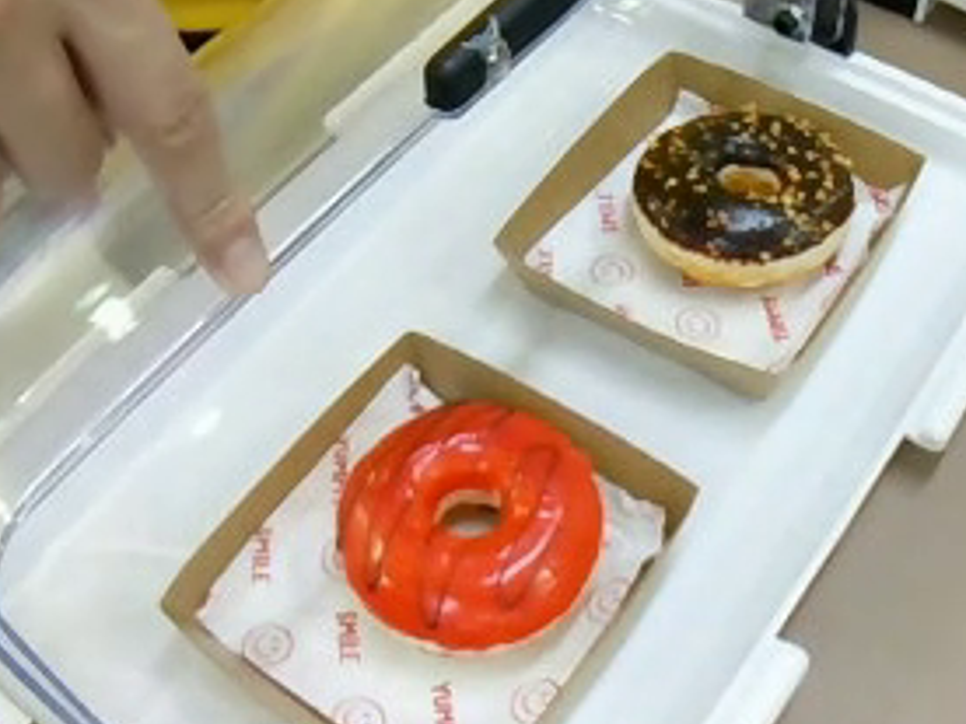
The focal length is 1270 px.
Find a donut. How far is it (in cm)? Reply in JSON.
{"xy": [456, 592], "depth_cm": 40.4}
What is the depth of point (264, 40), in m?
0.346
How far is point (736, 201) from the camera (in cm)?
51.6
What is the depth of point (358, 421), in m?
0.465
